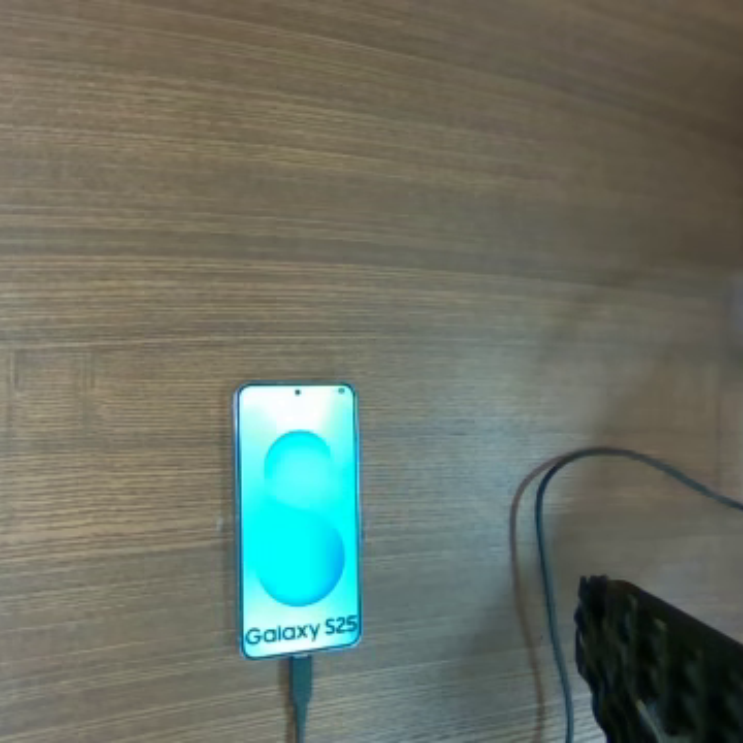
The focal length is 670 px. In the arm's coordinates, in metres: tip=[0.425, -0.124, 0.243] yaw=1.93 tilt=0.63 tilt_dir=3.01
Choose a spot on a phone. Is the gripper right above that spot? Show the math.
Phone: at (298, 415)
Going straight down, the gripper lands at: (108, 482)
Offset right in the picture ~ 0.100 m
Offset up in the picture ~ 0.035 m
Picture right, in the arm's axes = (cos(yaw), sin(yaw)) = (cos(1.93), sin(1.93)) = (-0.352, 0.936)
Picture up, in the arm's axes = (-sin(yaw), cos(yaw)) = (-0.936, -0.352)
Move = offset right * picture right + offset up * picture up = 0.100 * (-0.352, 0.936) + 0.035 * (-0.936, -0.352) = (-0.068, 0.081) m
Target = tip + move = (0.425, -0.124) + (-0.068, 0.081) = (0.357, -0.043) m
Length of the move = sqrt((-0.068)**2 + 0.081**2) = 0.106 m
Lined up (within 0.02 m)? 0.106 >= 0.02, so no
